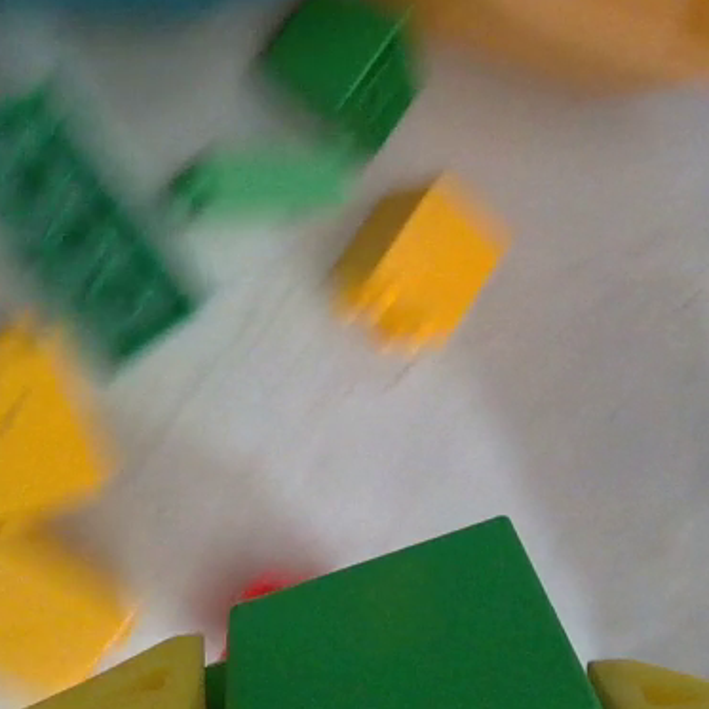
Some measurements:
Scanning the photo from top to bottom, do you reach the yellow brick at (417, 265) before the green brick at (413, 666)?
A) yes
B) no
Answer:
A) yes
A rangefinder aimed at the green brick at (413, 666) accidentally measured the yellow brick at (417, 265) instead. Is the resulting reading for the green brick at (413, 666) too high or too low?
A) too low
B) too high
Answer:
B) too high
